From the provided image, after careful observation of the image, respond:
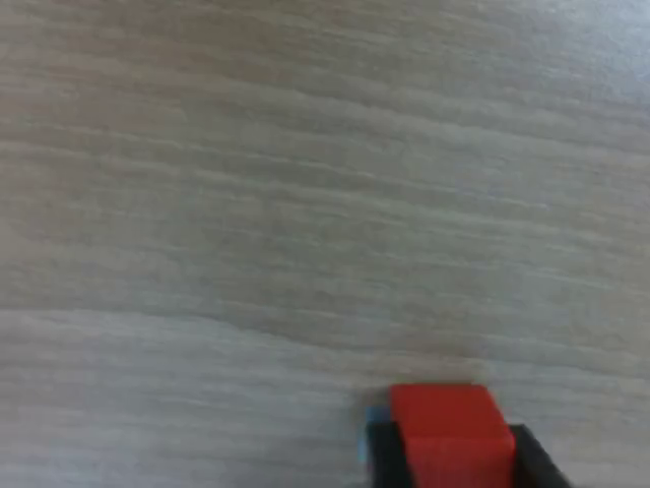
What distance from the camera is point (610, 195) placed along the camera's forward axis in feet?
0.515

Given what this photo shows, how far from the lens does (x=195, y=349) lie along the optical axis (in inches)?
6.29

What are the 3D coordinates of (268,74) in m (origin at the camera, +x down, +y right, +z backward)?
(-0.039, -0.013, -0.141)

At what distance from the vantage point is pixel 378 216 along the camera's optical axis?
6.03 inches

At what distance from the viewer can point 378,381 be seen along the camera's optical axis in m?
0.167

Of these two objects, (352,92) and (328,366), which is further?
(328,366)

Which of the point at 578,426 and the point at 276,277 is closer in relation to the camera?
the point at 276,277

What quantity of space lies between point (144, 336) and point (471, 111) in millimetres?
98

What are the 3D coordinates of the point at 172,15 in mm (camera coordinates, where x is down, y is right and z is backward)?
(-50, -33, -136)

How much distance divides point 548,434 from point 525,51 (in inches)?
4.12

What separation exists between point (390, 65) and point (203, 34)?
4.2cm

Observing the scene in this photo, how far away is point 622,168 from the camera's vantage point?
155mm

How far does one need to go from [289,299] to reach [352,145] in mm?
42

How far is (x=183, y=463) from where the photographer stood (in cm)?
17.0

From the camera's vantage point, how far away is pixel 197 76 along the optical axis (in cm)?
14.0

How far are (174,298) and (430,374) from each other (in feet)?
0.232

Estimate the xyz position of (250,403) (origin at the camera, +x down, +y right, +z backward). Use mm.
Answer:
(42, -20, -166)

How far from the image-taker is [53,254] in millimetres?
149

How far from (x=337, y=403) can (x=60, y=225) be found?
0.274 feet

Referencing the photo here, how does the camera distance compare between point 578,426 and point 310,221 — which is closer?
point 310,221

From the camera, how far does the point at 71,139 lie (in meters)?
0.142
